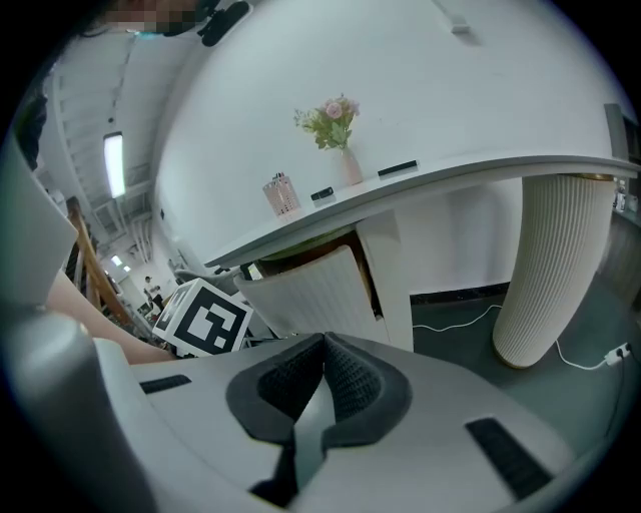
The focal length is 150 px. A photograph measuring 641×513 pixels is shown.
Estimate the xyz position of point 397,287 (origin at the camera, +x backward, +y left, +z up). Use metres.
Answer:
(-0.330, -0.171, -0.072)

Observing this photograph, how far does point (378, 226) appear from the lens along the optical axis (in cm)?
26.2

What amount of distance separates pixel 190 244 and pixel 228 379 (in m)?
2.87

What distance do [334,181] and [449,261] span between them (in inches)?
27.90

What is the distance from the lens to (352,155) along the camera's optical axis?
0.48 meters

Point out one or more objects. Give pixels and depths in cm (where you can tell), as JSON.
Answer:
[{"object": "pen cup", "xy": [282, 193], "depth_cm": 42.0}, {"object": "fluted leg", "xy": [552, 270]}, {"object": "drawer", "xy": [314, 292]}]

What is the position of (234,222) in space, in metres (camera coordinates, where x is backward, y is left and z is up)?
(-1.193, 0.768, 0.289)

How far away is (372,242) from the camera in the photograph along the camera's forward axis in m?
0.26

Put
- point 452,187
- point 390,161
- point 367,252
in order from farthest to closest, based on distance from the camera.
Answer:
point 390,161
point 367,252
point 452,187

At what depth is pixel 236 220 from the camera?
116.4 centimetres

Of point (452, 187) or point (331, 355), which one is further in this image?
point (452, 187)

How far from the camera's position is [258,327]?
137.5 centimetres

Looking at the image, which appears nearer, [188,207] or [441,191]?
[441,191]

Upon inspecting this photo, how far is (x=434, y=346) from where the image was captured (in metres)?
0.58

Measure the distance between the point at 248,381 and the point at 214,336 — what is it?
0.10 m

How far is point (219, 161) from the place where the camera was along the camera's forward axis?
926 millimetres

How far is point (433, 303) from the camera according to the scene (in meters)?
0.78

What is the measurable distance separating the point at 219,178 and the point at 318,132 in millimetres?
975
